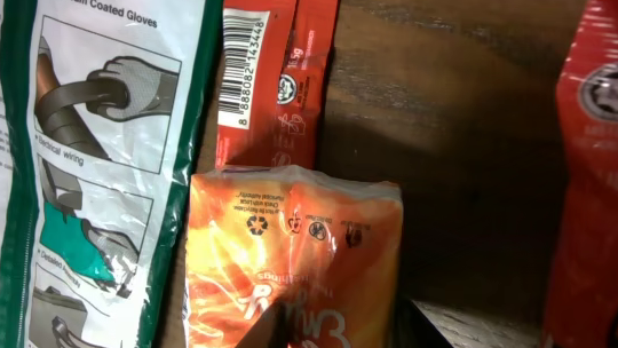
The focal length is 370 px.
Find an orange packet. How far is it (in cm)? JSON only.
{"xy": [295, 230], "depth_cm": 8.4}
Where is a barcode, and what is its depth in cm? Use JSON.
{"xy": [245, 24], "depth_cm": 10.4}
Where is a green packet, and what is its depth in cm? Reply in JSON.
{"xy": [92, 60], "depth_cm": 11.8}
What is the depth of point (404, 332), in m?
0.079
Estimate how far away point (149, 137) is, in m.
0.121
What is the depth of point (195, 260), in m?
0.090
